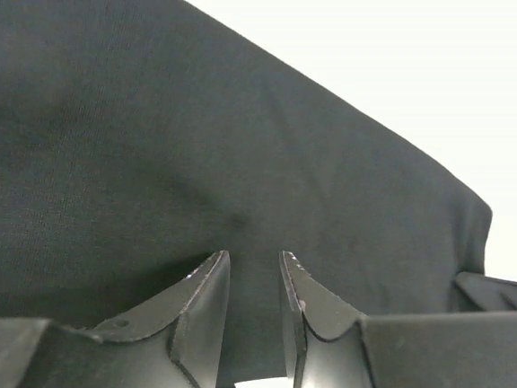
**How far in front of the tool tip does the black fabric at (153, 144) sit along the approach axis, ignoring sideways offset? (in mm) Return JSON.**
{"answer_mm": 29}

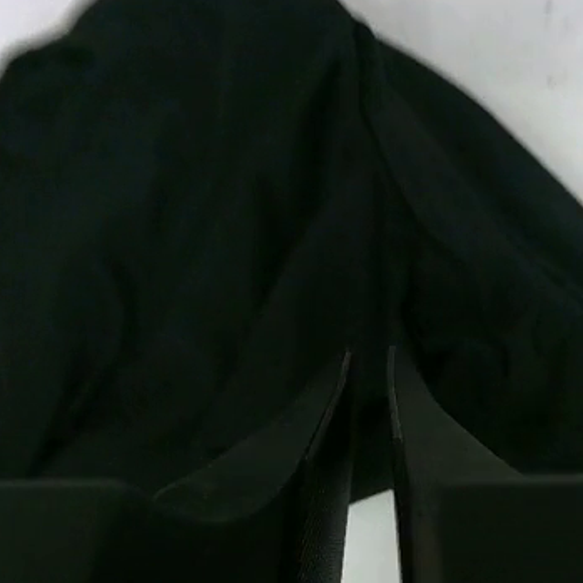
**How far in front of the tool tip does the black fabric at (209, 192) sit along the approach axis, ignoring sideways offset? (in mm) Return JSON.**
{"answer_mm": 107}

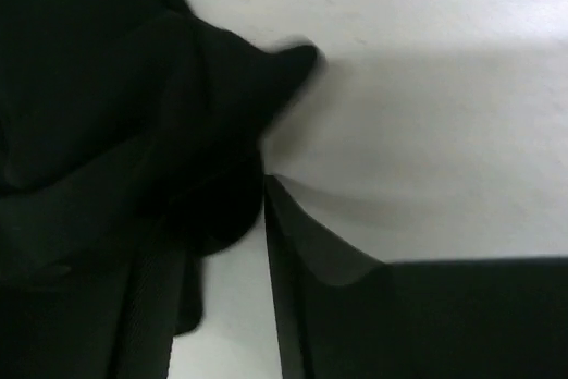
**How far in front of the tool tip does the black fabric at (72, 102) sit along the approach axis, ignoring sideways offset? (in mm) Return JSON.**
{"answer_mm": 40}

